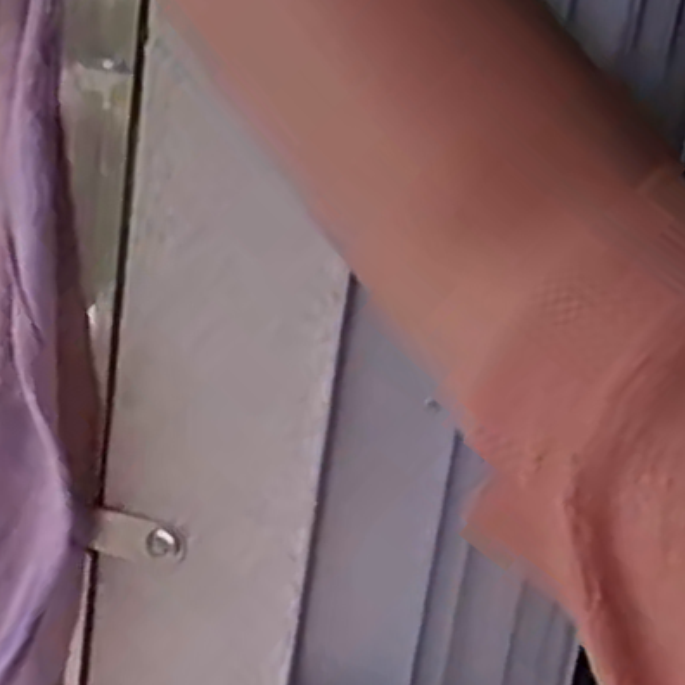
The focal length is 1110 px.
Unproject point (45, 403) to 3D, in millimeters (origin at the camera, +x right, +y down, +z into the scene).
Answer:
(-116, 23, 429)

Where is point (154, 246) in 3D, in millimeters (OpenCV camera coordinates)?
(-75, -38, 434)

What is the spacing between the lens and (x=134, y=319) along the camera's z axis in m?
0.444

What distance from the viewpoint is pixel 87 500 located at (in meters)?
0.470

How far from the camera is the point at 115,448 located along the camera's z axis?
1.525 ft

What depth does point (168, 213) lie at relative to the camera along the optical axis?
428mm

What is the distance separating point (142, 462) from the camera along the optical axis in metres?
0.461

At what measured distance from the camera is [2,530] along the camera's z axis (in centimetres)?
44.6

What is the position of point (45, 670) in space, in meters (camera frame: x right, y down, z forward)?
(-0.146, 0.159, 0.552)

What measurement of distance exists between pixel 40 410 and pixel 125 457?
0.048 metres

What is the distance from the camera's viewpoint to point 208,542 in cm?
46.4

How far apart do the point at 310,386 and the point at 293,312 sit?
3.0 centimetres

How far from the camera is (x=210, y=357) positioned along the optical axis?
1.440 ft

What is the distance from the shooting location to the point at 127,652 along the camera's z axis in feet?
1.630

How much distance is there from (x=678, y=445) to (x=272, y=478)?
9.86 inches
